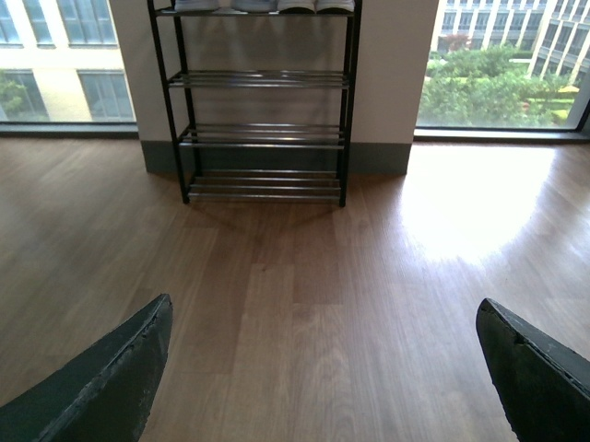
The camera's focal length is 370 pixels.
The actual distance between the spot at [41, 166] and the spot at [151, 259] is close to 0.842 m.
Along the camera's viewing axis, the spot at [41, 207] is 1.135 m out.
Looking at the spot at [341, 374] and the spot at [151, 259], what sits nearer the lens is the spot at [341, 374].
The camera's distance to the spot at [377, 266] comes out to 0.906 m.
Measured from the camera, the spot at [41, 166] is 1.405 m away.
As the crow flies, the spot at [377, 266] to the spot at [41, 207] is 1.034 m.
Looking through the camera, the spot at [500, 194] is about 1.218 m away.
